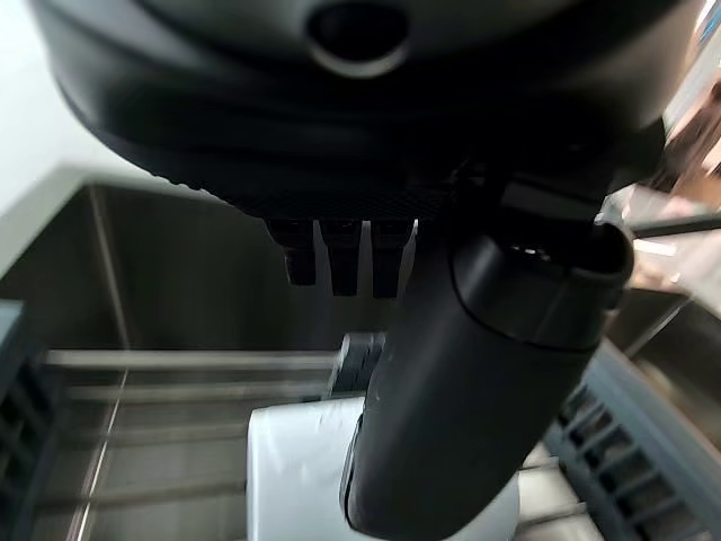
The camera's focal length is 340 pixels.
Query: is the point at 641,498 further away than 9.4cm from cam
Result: yes
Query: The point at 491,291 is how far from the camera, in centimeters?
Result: Around 6.7cm.
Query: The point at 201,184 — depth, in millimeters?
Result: About 65mm.
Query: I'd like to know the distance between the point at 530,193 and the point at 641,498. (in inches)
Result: I'd say 10.4in.
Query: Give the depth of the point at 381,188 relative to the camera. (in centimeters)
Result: About 6.7cm from the camera.
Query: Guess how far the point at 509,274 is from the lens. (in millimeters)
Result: It's 64mm away.
